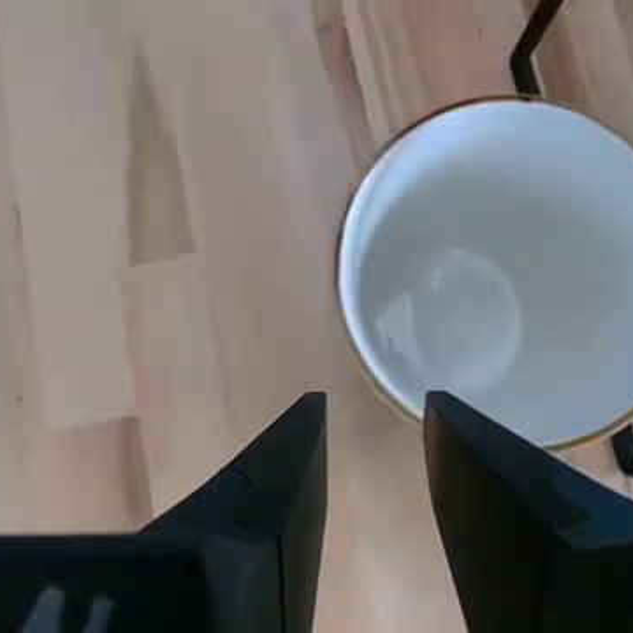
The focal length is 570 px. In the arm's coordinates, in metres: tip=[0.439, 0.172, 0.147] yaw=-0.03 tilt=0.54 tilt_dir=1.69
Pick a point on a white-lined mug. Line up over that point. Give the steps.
White-lined mug: pixel (449, 262)
Going straight down, the gripper lands at: (381, 417)
Error right in the image ≈ 0.032 m
Error up in the image ≈ 0.070 m
Image right, in the arm's axes = (cos(yaw), sin(yaw)) = (cos(-0.03), sin(-0.03)) = (1.000, -0.030)
Image up, in the arm's axes = (-sin(yaw), cos(yaw)) = (0.030, 1.000)
Move = error right × image right + error up × image up = 0.032 × (1.000, -0.030) + 0.070 × (0.030, 1.000) = (0.034, 0.069) m
Goal = tip + move = (0.439, 0.172) + (0.034, 0.069) = (0.473, 0.241) m
Length of the move = √(0.034² + 0.069²) = 0.077 m
Lined up to begin with (within 0.02 m)? 0.077 ≥ 0.02, so no
